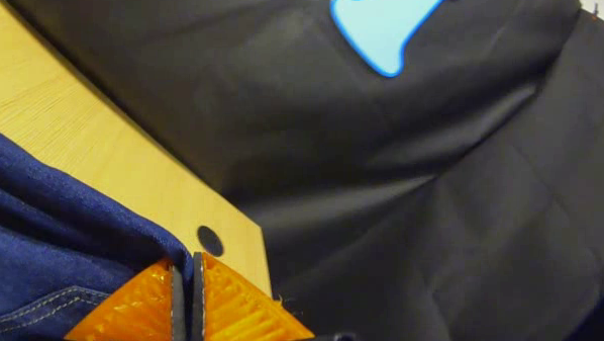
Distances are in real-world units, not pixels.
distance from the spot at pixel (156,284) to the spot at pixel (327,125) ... 451 mm.
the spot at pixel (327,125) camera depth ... 529 mm.
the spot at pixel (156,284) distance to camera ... 109 mm.
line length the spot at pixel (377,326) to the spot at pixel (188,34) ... 744 mm.
